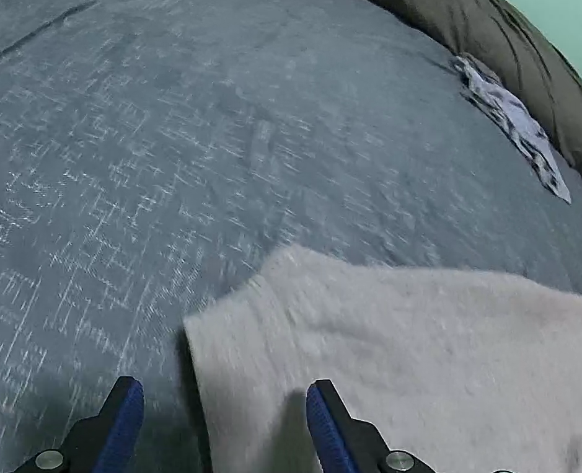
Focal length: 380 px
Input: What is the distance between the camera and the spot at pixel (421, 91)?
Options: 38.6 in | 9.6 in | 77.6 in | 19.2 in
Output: 19.2 in
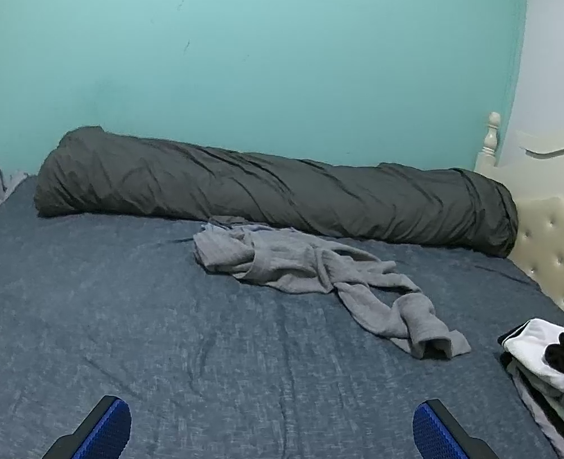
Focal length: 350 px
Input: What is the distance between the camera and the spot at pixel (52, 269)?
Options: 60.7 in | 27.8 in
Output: 27.8 in
